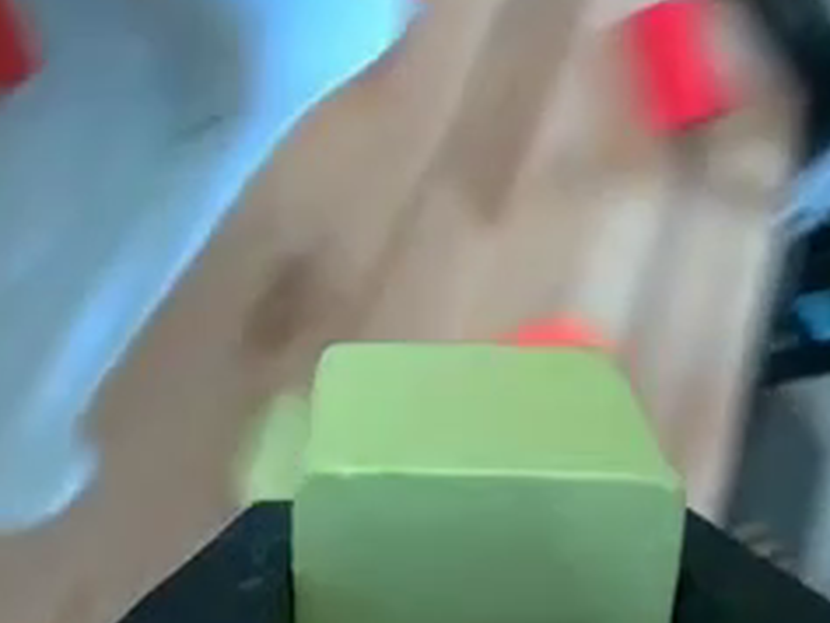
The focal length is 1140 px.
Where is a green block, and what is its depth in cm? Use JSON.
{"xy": [488, 558], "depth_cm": 8.6}
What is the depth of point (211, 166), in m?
0.325
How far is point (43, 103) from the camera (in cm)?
31.3
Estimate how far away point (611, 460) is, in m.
0.088
